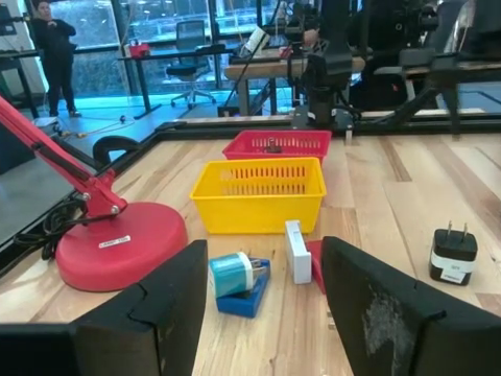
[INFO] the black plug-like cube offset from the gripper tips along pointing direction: 160 millimeters
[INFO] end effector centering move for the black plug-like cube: 177 millimeters right; 98 millimeters down
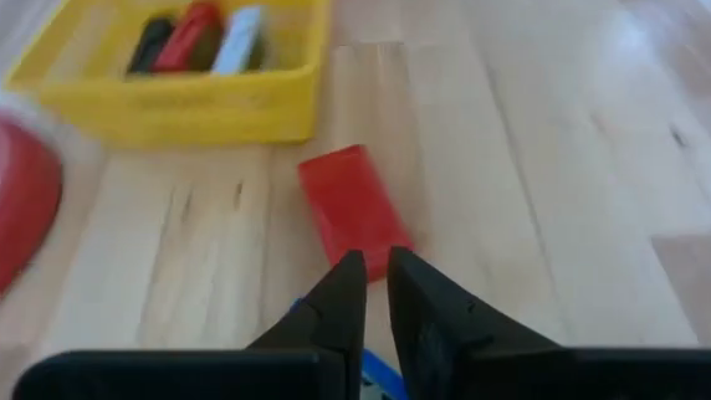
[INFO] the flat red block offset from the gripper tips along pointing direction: 65 millimeters
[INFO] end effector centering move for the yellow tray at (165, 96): 89 millimeters left; 35 millimeters up
